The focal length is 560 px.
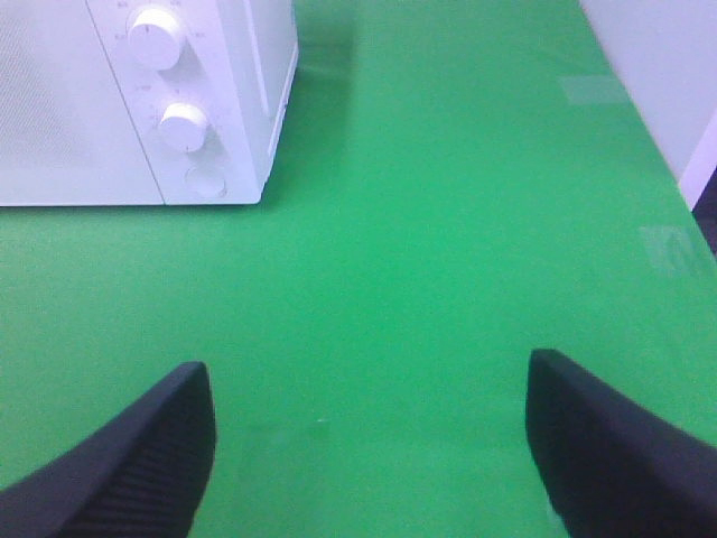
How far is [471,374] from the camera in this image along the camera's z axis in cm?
40.7

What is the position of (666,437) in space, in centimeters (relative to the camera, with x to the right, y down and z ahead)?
(4.5, 2.8, 8.4)

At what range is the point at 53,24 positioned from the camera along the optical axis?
40.6 centimetres

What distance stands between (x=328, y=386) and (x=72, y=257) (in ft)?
0.85

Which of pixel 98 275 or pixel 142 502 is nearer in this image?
pixel 142 502

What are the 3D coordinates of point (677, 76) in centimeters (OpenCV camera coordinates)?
(31.1, -16.7, 55.3)

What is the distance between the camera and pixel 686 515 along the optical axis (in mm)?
69

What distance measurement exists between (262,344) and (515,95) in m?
0.44

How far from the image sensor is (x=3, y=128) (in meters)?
0.47

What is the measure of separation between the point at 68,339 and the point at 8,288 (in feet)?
0.28

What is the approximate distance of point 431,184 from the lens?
558mm

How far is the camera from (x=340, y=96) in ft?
2.18

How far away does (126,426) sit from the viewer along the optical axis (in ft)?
0.29

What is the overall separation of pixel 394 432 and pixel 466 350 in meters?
0.09

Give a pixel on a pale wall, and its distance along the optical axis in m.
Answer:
[660,79], 0.582 m

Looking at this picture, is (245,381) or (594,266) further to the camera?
(594,266)

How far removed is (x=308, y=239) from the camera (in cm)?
50.4

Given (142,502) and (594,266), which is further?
(594,266)
